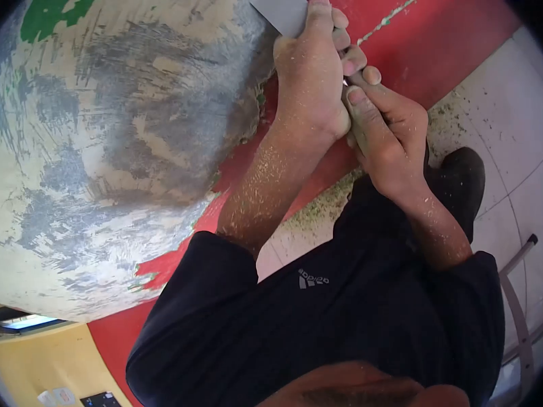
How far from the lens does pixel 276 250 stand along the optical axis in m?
1.202

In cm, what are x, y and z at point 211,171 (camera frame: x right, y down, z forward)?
(-9.2, -5.0, 31.1)

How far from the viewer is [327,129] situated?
0.149 meters

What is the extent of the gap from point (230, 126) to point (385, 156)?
0.598ft

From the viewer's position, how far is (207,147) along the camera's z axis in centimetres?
25.3

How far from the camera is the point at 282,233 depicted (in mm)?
1140

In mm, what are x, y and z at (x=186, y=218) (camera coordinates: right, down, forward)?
(-179, 30, 416)

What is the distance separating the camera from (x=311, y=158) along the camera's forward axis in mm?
182

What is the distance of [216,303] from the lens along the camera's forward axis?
19.9 cm

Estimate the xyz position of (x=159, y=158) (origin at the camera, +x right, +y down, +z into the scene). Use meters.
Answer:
(-0.130, -0.054, 0.216)

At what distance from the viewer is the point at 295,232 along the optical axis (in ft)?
3.553

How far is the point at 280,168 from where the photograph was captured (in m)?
0.189

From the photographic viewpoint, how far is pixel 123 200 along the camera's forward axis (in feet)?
0.766

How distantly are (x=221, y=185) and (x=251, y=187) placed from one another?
0.155 metres
